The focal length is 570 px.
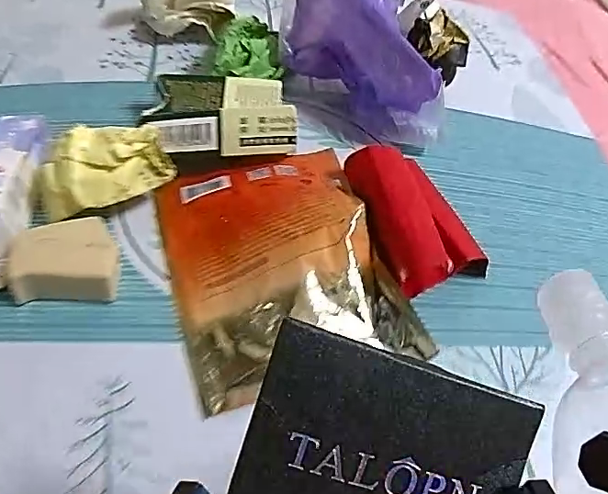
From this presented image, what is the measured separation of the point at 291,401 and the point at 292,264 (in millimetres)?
177

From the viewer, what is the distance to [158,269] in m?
0.305

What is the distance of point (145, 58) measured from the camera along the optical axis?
433 millimetres

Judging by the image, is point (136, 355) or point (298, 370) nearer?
point (298, 370)

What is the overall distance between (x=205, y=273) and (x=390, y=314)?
10.0 cm

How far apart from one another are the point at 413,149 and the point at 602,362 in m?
0.259

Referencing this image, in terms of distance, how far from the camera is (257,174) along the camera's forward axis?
0.330 m

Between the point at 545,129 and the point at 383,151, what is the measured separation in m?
0.232

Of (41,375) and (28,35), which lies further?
(28,35)

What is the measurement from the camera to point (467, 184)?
39.5cm

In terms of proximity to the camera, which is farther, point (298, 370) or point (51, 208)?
point (51, 208)

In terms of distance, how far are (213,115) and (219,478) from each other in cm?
19.8

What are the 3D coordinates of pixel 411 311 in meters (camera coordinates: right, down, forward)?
(0.055, 0.033, 0.286)

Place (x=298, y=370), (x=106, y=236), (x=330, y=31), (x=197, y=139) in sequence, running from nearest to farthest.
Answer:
(x=298, y=370) < (x=106, y=236) < (x=197, y=139) < (x=330, y=31)

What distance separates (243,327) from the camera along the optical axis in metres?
0.278

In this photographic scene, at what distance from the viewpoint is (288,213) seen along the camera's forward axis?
11.94 inches

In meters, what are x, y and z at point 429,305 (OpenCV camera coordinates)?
(0.072, 0.033, 0.318)

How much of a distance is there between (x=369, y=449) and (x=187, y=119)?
0.253 m

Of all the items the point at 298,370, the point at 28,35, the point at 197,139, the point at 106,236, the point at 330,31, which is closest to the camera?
the point at 298,370

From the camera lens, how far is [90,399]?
25.1cm

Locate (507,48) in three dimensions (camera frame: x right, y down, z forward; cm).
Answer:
(21.3, -22.4, 56.4)

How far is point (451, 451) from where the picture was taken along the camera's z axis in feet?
0.345

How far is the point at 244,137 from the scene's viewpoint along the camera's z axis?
32.7 cm
